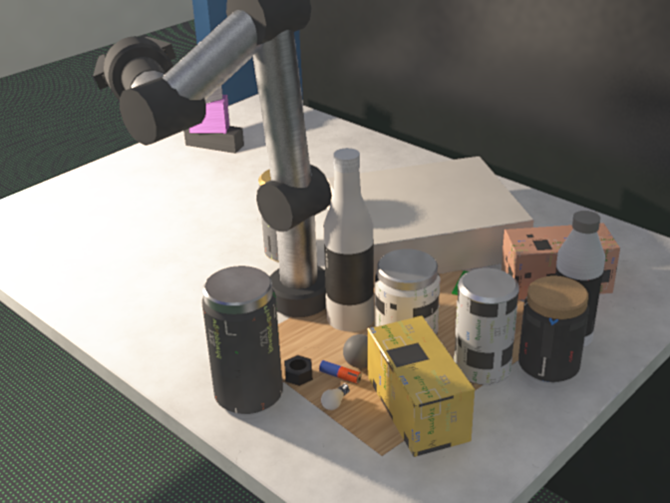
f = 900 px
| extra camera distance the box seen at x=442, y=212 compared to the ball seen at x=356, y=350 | 19.9 cm |
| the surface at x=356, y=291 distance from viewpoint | 108.7 cm |
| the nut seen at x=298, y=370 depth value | 103.2 cm |
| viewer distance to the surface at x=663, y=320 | 112.0 cm |
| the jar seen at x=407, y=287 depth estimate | 103.5 cm |
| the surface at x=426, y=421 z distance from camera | 91.3 cm |
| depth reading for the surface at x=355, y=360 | 103.7 cm |
